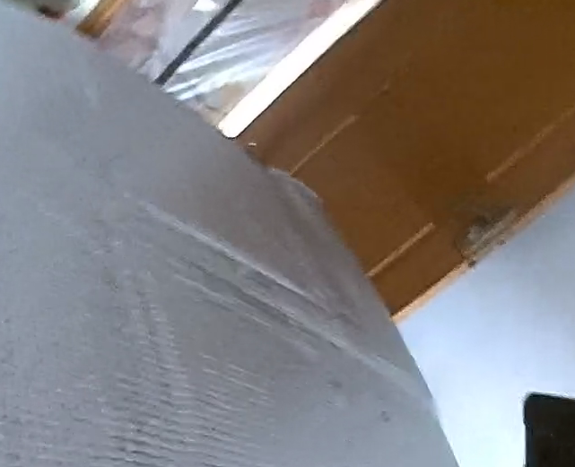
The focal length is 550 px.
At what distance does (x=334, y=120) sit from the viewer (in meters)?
1.864

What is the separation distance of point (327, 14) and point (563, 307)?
1290 mm

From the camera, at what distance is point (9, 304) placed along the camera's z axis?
0.638ft

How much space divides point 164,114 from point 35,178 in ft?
0.991

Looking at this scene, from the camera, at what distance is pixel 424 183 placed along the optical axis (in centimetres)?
154.2

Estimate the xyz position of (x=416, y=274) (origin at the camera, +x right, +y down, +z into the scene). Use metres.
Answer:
(0.342, 0.091, 1.434)

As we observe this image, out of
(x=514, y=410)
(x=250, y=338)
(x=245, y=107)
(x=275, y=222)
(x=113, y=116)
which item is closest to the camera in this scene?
(x=250, y=338)

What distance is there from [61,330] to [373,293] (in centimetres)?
56.6

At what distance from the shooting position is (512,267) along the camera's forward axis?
154.6 cm

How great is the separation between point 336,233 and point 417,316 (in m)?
0.949

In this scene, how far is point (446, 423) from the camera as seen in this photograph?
1.479 meters

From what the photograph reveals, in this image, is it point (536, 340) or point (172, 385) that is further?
point (536, 340)

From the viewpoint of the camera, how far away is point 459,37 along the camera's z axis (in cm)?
167.5

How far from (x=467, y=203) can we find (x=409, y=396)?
0.971 m

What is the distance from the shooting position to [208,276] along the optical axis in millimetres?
358

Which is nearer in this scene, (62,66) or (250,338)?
(250,338)

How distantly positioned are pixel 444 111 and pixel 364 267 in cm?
54.2

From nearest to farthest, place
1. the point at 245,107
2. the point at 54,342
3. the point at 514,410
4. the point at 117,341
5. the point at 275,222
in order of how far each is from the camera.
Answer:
the point at 54,342, the point at 117,341, the point at 275,222, the point at 514,410, the point at 245,107

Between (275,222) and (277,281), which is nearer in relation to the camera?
(277,281)

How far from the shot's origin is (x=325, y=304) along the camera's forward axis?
1.702ft

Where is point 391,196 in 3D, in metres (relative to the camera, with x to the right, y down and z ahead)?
(0.304, -0.117, 1.592)

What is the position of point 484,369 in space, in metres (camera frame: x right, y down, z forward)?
(0.579, 0.340, 1.483)

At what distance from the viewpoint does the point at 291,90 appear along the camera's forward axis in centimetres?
206.8
